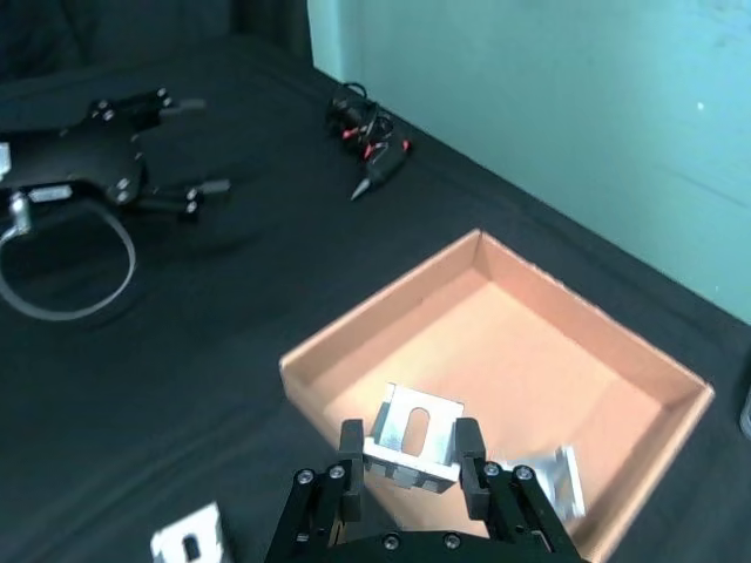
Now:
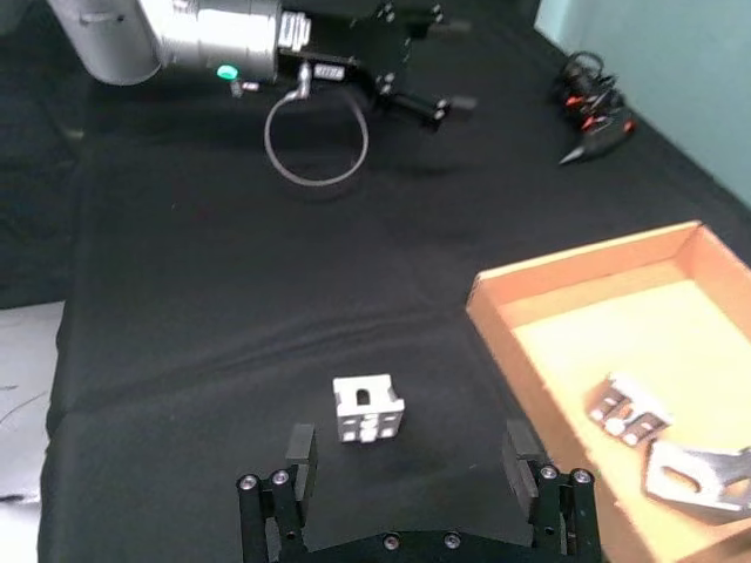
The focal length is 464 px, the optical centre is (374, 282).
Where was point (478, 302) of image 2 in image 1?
[291, 386]
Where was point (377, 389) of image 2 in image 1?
[204, 530]
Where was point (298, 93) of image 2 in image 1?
[16, 229]
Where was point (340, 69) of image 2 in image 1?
[64, 188]
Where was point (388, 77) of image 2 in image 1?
[122, 184]
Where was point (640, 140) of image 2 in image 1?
[422, 152]
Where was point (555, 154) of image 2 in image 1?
[346, 190]
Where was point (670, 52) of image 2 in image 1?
[436, 54]
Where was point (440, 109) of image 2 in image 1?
[191, 201]
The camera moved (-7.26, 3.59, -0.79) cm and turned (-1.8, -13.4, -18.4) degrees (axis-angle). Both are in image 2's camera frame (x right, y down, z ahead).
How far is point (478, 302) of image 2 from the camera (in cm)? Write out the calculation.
Same point in image 1: (291, 386)
Lens distortion: small
With the camera's turn undone = (291, 386) rotated by (1.8, 13.4, 18.4) degrees = (373, 355)
Parallax in x = 373 − 478 = -105 px
Pixels from centre = 373 − 374 = -1 px
Depth = (focal length × move right − pixels from centre × move ahead) ÷ parallax = (464 × (-7.26) − (-1) × (-0.79)) ÷ (-105) = (-3368.64 − 0.79) ÷ (-105) = -3369.43 ÷ (-105) = 32.1 cm
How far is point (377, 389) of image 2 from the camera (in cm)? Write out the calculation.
Same point in image 1: (204, 530)
Lens distortion: small
With the camera's turn undone = (204, 530) rotated by (1.8, 13.4, 18.4) degrees = (259, 451)
Parallax in x = 259 − 377 = -118 px
Pixels from centre = 259 − 374 = -115 px
Depth = (focal length × move right − pixels from centre × move ahead) ÷ parallax = (464 × (-7.26) − (-115) × (-0.79)) ÷ (-118) = (-3368.64 − 90.85) ÷ (-118) = -3459.49 ÷ (-118) = 29.3 cm
